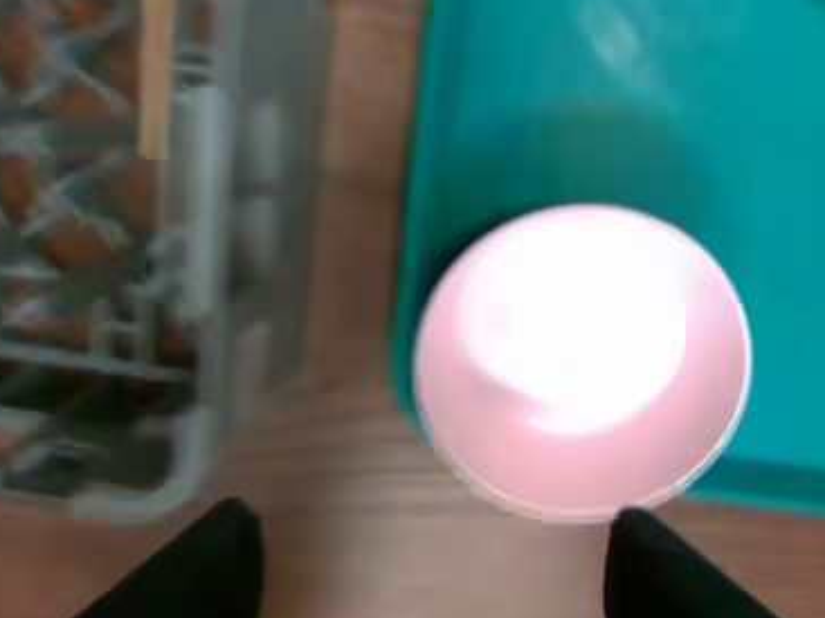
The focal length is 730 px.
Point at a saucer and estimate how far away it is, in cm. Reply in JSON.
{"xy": [581, 353], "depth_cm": 29.8}
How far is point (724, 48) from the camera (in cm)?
28.1
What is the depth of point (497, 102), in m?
0.290
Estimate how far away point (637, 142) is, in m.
0.290
